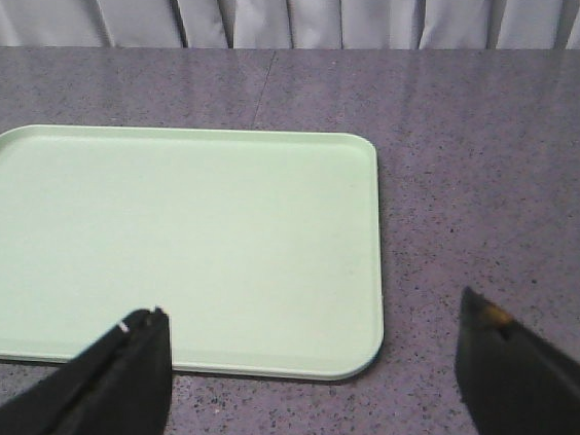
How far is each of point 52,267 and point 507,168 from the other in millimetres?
393

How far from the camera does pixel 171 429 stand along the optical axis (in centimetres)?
29.0

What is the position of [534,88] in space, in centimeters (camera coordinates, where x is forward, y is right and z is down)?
(57.6, 28.0, -14.7)

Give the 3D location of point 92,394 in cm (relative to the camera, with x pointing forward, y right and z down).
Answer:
(8.2, -3.1, 2.8)

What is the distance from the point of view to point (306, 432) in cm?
28.5

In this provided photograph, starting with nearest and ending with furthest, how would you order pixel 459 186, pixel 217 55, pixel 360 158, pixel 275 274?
pixel 275 274
pixel 459 186
pixel 360 158
pixel 217 55

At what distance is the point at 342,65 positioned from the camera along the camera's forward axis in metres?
0.646

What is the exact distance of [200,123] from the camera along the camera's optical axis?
543 millimetres

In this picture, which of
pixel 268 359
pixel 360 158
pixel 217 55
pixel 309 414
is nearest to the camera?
pixel 309 414

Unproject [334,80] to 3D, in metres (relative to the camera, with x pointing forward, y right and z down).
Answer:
(0.613, 0.055, -0.167)

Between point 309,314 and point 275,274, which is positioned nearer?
point 309,314

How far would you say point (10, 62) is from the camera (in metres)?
0.686

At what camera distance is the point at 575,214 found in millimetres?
411

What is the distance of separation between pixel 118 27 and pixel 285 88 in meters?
0.274

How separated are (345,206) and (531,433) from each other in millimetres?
347

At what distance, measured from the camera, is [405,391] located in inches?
11.83

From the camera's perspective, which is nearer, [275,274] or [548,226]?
[275,274]

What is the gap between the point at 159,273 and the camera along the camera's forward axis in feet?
1.235

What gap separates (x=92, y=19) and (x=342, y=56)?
350 millimetres

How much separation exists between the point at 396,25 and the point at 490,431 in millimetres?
642

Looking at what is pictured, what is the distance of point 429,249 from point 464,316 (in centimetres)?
28.7

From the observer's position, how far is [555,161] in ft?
1.530
